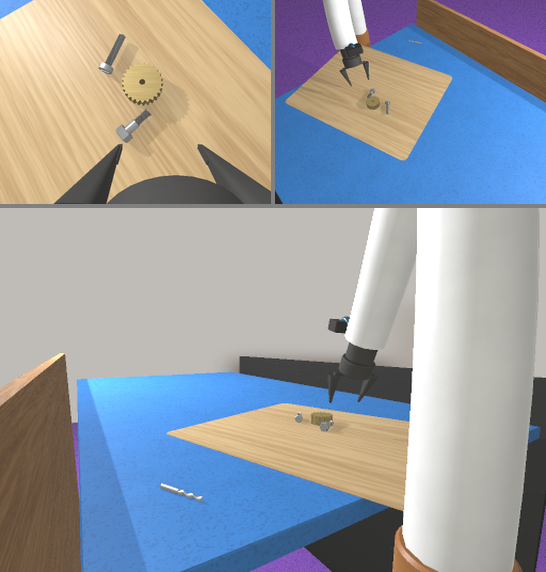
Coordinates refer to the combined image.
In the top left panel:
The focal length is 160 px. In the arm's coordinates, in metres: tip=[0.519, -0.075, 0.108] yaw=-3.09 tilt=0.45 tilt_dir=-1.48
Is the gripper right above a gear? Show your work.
Gear: at (144, 90)
Where the gripper would land: (157, 142)
Gap right in the image ≈ -0.015 m
Gap up in the image ≈ 0.061 m
Image right, in the arm's axes = (cos(yaw), sin(yaw)) = (cos(-3.09), sin(-3.09)) = (-0.999, -0.052)
Image up, in the arm's axes = (-sin(yaw), cos(yaw)) = (0.052, -0.999)
Move = gap right × image right + gap up × image up = -0.015 × (-0.999, -0.052) + 0.061 × (0.052, -0.999) = (0.018, -0.060) m
Target = tip + move = (0.519, -0.075) + (0.018, -0.060) = (0.537, -0.135) m
Distance to move = √(0.018² + (-0.060)²) = 0.063 m
Lined up (within 0.02 m)? 0.063 ≥ 0.02, so no
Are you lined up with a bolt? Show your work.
Bolt: at (132, 127)
Where the gripper would land: (157, 142)
Gap right in the image ≈ -0.030 m
Gap up in the image ≈ 0.018 m
Image right, in the arm's axes = (cos(yaw), sin(yaw)) = (cos(-3.09), sin(-3.09)) = (-0.999, -0.052)
Image up, in the arm's axes = (-sin(yaw), cos(yaw)) = (0.052, -0.999)
Move = gap right × image right + gap up × image up = -0.030 × (-0.999, -0.052) + 0.018 × (0.052, -0.999) = (0.031, -0.016) m
Target = tip + move = (0.519, -0.075) + (0.031, -0.016) = (0.550, -0.091) m
Distance to move = √(0.031² + (-0.016)²) = 0.035 m
Lined up (within 0.02 m)? 0.035 ≥ 0.02, so no
